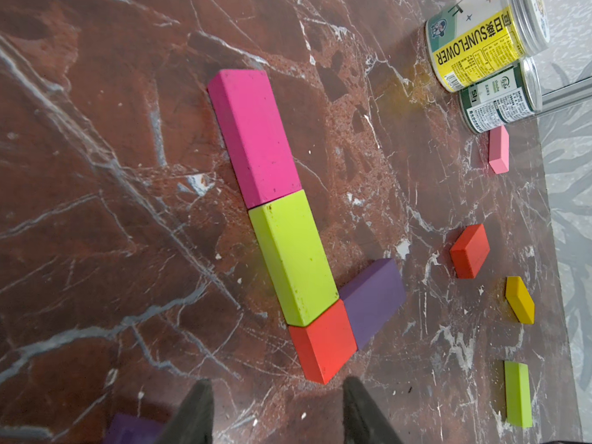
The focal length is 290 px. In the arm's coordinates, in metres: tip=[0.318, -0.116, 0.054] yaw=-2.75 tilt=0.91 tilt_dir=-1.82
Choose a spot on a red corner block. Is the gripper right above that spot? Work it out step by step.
Red corner block: pixel (325, 341)
Spot straight below the gripper: (218, 368)
Offset right in the picture ≈ 0.052 m
Offset up in the picture ≈ 0.008 m
Picture right, in the arm's axes = (cos(yaw), sin(yaw)) = (cos(-2.75), sin(-2.75)) = (-0.924, -0.382)
Picture up, in the arm's axes = (-sin(yaw), cos(yaw)) = (0.382, -0.924)
Move = offset right × picture right + offset up × picture up = 0.052 × (-0.924, -0.382) + 0.008 × (0.382, -0.924) = (-0.045, -0.027) m
New position = tip + move = (0.318, -0.116) + (-0.045, -0.027) = (0.273, -0.143) m
Distance to move = √((-0.045)² + (-0.027)²) = 0.052 m
Lined up (within 0.02 m)? 0.052 ≥ 0.02, so no
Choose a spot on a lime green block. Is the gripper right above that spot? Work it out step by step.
Lime green block: pixel (281, 219)
Spot straight below the gripper: (218, 368)
Offset right in the picture ≈ 0.023 m
Offset up in the picture ≈ 0.064 m
Picture right, in the arm's axes = (cos(yaw), sin(yaw)) = (cos(-2.75), sin(-2.75)) = (-0.924, -0.382)
Picture up, in the arm's axes = (-sin(yaw), cos(yaw)) = (0.382, -0.924)
Move = offset right × picture right + offset up × picture up = 0.023 × (-0.924, -0.382) + 0.064 × (0.382, -0.924) = (0.003, -0.068) m
New position = tip + move = (0.318, -0.116) + (0.003, -0.068) = (0.321, -0.184) m
Distance to move = √(0.003² + (-0.068)²) = 0.068 m
Lined up (within 0.02 m)? 0.068 ≥ 0.02, so no
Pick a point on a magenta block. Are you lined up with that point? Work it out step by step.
Magenta block: pixel (241, 94)
Spot straight below the gripper: (218, 368)
Offset right in the picture ≈ -0.003 m
Offset up in the picture ≈ 0.116 m
Picture right, in the arm's axes = (cos(yaw), sin(yaw)) = (cos(-2.75), sin(-2.75)) = (-0.924, -0.382)
Picture up, in the arm's axes = (-sin(yaw), cos(yaw)) = (0.382, -0.924)
Move = offset right × picture right + offset up × picture up = -0.003 × (-0.924, -0.382) + 0.116 × (0.382, -0.924) = (0.047, -0.106) m
New position = tip + move = (0.318, -0.116) + (0.047, -0.106) = (0.365, -0.222) m
Distance to move = √(0.047² + (-0.106)²) = 0.116 m
Lined up (within 0.02 m)? 0.116 ≥ 0.02, so no
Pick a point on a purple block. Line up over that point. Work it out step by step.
Purple block: pixel (374, 296)
Spot straight below the gripper: (218, 368)
Offset right in the picture ≈ 0.096 m
Offset up in the picture ≈ 0.030 m
Picture right, in the arm's axes = (cos(yaw), sin(yaw)) = (cos(-2.75), sin(-2.75)) = (-0.924, -0.382)
Picture up, in the arm's axes = (-sin(yaw), cos(yaw)) = (0.382, -0.924)
Move = offset right × picture right + offset up × picture up = 0.096 × (-0.924, -0.382) + 0.030 × (0.382, -0.924) = (-0.077, -0.064) m
New position = tip + move = (0.318, -0.116) + (-0.077, -0.064) = (0.241, -0.180) m
Distance to move = √((-0.077)² + (-0.064)²) = 0.100 m
Already lined up (within 0.02 m)? 0.100 ≥ 0.02, so no
